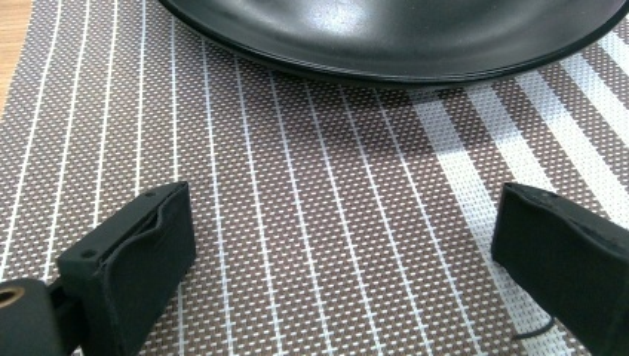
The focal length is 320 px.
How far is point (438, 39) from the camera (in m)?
0.13
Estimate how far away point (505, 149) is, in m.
0.11
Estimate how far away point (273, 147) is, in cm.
11.4
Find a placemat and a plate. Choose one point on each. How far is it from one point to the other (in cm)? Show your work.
Placemat: pixel (319, 223), depth ~ 10.1 cm
Plate: pixel (393, 37), depth ~ 13.2 cm
Offset across the image ~ 7.8 cm
Depth offset = 13.2 - 10.1 = 3.1 cm
Straight-line distance = sqrt(offset across the image**2 + depth offset**2) = sqrt(7.8**2 + 3.1**2) = 8.4 cm
